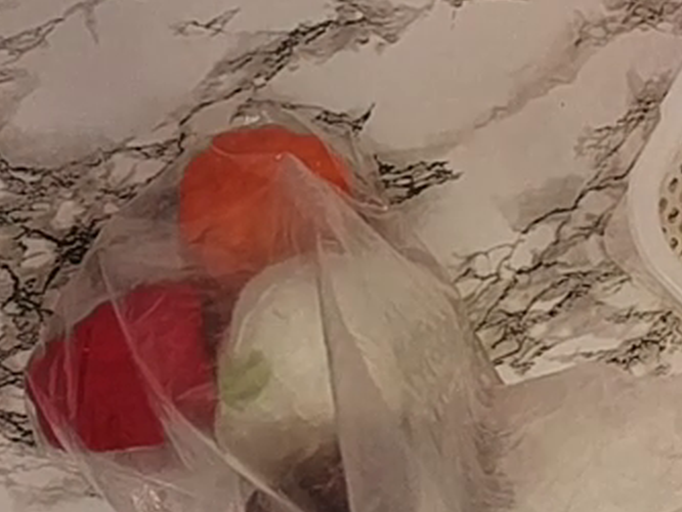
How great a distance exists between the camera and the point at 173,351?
0.252 m

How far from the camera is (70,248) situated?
1.071 feet

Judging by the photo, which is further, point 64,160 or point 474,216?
point 474,216

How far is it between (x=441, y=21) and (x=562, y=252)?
0.478 feet

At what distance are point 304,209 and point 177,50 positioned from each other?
137 millimetres

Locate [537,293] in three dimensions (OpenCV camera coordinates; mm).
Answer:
(104, 20, 357)

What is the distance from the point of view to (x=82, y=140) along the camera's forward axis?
1.095 ft

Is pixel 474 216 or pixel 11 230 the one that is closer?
pixel 11 230

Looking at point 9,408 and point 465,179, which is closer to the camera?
point 9,408

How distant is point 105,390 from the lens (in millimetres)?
255

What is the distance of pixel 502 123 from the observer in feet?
1.201

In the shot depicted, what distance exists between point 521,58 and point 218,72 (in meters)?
0.169

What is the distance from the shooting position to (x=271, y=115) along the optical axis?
34.9 cm

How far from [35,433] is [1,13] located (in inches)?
8.61

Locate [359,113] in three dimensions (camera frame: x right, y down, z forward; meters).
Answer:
(0.009, -0.074, 0.355)

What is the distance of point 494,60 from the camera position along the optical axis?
0.370 m

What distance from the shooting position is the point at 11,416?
0.312 m

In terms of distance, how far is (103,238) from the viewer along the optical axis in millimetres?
327

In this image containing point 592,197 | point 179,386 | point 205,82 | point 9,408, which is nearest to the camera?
point 179,386

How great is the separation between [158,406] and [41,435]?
0.319ft

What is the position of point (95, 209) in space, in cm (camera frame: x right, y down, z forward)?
(-12.3, -2.2, 33.1)

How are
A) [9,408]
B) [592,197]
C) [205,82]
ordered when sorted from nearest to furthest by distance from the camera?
[9,408]
[205,82]
[592,197]

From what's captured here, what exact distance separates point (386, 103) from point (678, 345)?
8.56 inches
